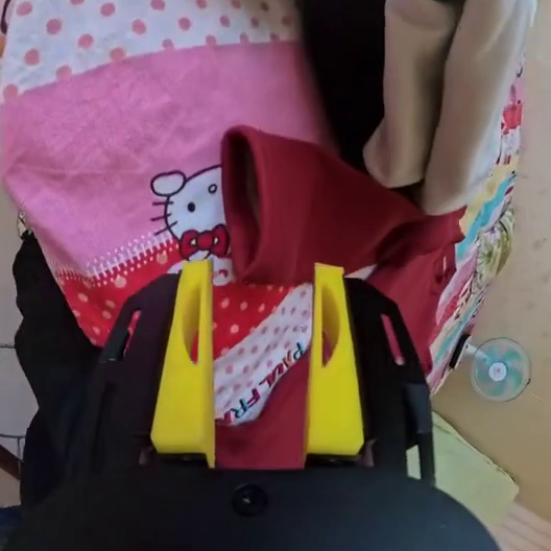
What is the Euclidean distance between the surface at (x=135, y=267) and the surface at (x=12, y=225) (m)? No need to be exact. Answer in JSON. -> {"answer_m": 0.61}
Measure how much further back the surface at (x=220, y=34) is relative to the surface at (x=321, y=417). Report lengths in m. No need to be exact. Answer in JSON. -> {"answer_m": 0.08}
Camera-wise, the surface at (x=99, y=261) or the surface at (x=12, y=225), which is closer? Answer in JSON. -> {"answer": "surface at (x=99, y=261)"}
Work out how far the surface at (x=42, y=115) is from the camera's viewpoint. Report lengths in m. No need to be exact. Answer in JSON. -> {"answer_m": 0.10}
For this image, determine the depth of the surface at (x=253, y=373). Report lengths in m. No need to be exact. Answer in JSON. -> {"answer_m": 0.27}
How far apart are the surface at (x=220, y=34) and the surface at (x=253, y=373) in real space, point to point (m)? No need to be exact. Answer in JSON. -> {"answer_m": 0.27}
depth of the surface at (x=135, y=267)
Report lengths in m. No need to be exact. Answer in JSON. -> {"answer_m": 0.17}
